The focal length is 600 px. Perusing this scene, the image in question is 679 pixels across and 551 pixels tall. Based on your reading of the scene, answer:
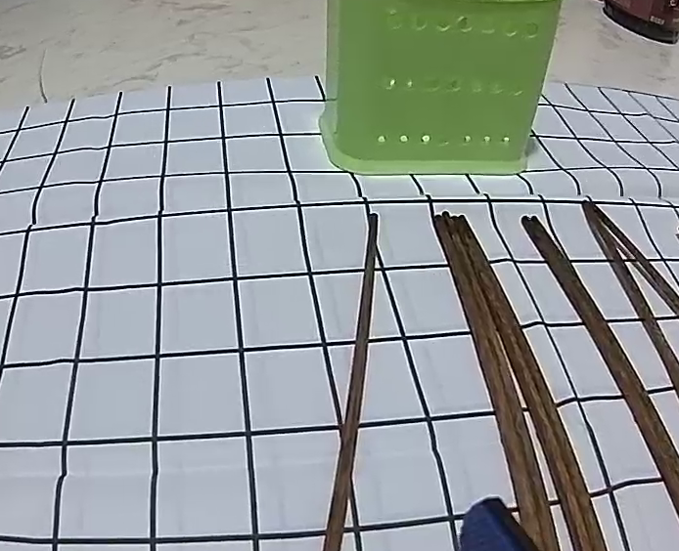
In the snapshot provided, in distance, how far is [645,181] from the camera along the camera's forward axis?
41.5 centimetres

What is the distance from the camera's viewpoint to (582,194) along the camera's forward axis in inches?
15.48

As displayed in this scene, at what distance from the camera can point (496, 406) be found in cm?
26.7

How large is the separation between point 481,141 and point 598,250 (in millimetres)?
102

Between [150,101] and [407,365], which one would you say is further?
[150,101]

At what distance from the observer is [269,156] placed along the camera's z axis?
0.393 metres

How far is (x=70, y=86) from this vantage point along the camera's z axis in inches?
18.39

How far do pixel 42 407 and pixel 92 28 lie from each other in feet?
1.555

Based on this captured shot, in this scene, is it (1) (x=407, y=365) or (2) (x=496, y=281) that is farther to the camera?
(2) (x=496, y=281)

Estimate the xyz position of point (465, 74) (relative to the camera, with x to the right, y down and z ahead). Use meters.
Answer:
(0.080, -0.122, 0.348)

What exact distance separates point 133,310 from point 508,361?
18.8cm

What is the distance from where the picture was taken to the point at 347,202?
361 millimetres

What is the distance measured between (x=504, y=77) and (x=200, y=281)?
22.3 centimetres

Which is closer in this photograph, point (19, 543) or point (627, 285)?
point (19, 543)

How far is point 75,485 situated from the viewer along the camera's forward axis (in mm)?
218

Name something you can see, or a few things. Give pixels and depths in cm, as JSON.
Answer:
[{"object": "single chopstick", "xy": [345, 442], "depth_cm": 24.8}]

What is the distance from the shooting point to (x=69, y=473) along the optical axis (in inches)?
8.74

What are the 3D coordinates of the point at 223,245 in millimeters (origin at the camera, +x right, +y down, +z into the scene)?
(-63, -17, 327)
